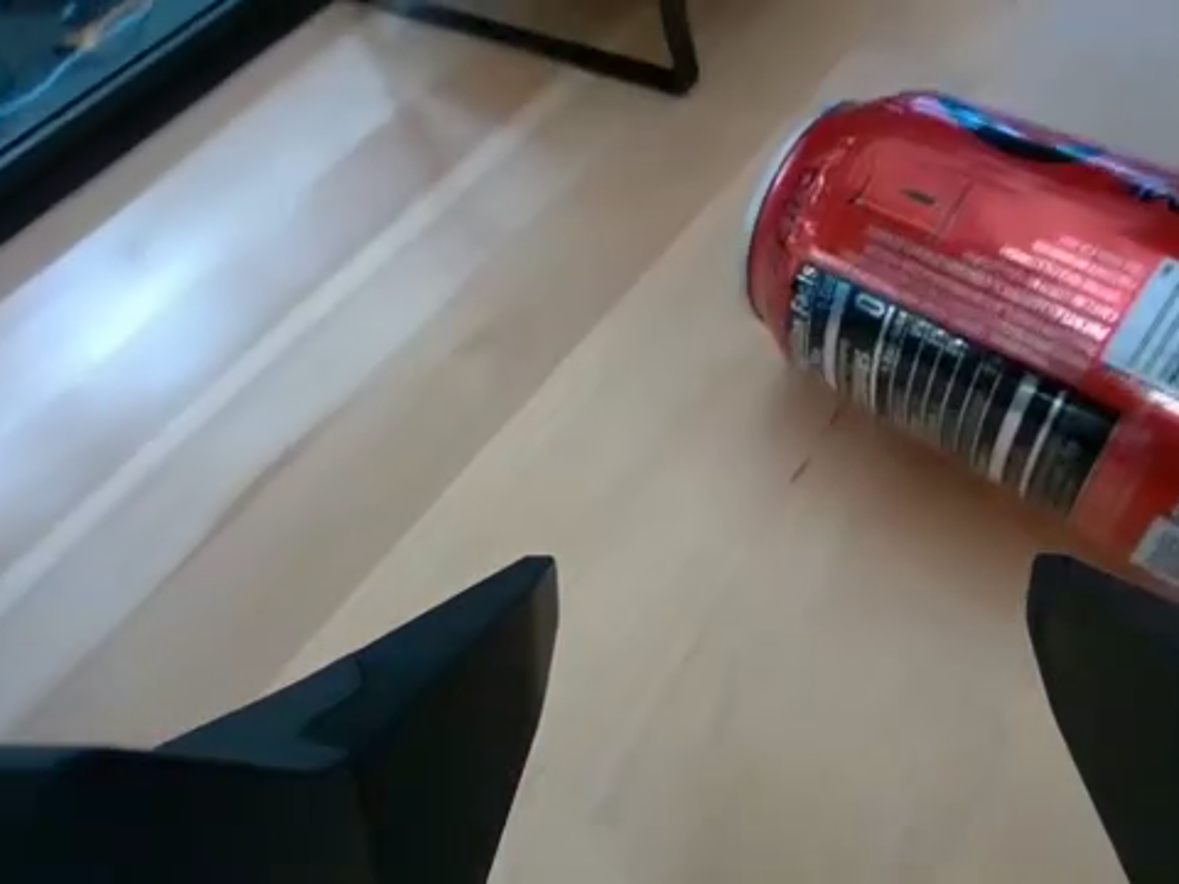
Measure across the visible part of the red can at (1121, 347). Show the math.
Physical size ≈ 6.0 cm
Endpoints: (1066, 516), (1178, 175)
Size in pixels = √((1178 - 1066)² + (516 - 175)²) = 359 px
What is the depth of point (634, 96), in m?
0.274
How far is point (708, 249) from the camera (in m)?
0.228
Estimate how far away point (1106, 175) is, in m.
0.135
